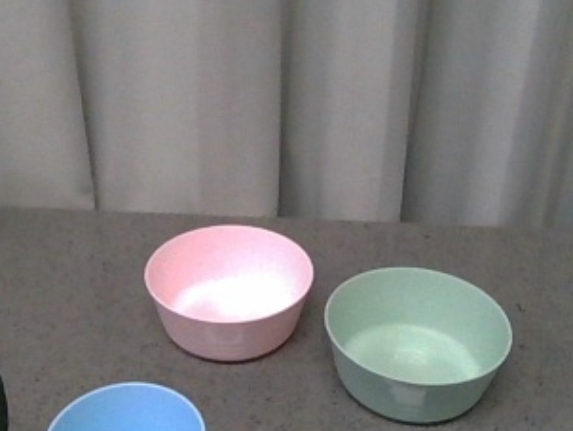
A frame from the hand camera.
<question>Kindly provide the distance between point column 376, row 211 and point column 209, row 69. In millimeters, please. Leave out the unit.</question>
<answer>203</answer>
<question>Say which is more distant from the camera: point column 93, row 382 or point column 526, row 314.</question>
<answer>point column 526, row 314</answer>
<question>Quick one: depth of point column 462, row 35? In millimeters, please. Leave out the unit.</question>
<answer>646</answer>
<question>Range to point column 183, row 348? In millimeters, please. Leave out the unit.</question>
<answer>531</answer>
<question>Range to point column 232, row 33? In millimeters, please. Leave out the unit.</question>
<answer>602</answer>
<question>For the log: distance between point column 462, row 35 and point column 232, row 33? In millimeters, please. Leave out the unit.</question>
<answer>196</answer>
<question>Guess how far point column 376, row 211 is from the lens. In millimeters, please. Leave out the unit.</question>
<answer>698</answer>
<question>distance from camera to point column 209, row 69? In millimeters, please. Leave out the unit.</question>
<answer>617</answer>
